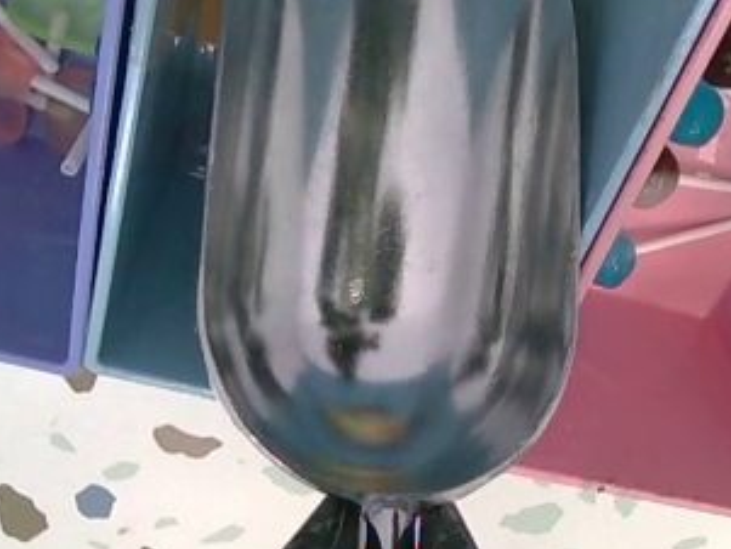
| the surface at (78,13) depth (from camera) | 19.2cm |
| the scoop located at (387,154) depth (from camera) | 12.9cm |
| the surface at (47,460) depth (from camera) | 28.5cm |
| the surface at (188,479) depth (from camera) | 28.9cm |
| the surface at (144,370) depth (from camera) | 16.8cm |
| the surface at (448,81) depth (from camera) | 13.2cm |
